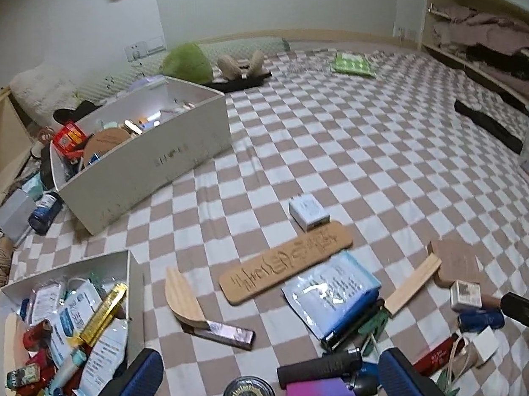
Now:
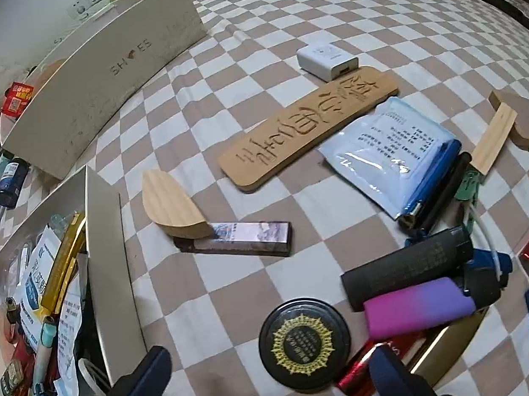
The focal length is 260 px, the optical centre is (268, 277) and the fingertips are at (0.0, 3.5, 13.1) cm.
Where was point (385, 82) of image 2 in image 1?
[343, 236]
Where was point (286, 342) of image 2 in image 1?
out of view
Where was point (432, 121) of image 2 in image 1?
[366, 272]
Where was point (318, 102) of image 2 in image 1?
[292, 249]
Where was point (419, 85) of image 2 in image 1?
[370, 238]
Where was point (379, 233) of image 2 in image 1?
[307, 346]
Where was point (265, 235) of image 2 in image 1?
[238, 336]
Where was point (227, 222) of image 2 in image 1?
[217, 322]
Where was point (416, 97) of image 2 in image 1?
[363, 249]
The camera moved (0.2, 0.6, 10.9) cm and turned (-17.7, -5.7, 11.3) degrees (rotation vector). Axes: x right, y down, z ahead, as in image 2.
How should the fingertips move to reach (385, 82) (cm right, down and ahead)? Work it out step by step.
In image 1: (343, 236)
Lens distortion: too large to triangulate
Depth by eye ≈ 15.7 cm
Right of the camera ≈ 9.9 cm
Down from the camera ≈ -16.5 cm
Offset = (right, down, depth) - fingertips = (9.9, -16.5, 15.7) - (0.0, 3.5, 13.1) = (9.9, -20.0, 2.6) cm
Between the fingers? no
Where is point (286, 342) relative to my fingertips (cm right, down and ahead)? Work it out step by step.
In image 1: out of view, so can't triangulate
Depth by eye ≈ 13.0 cm
Right of the camera = (x - centre x) * depth / focal length = (286 - 268) * 13.0 / 260 = 0.9 cm
Down from the camera = (y - centre y) * depth / focal length = (342 - 277) * 13.0 / 260 = 3.2 cm
Offset = (right, down, depth) - fingertips = (0.9, 3.2, 13.0) - (0.0, 3.5, 13.1) = (0.9, -0.3, -0.1) cm
Between the fingers? yes
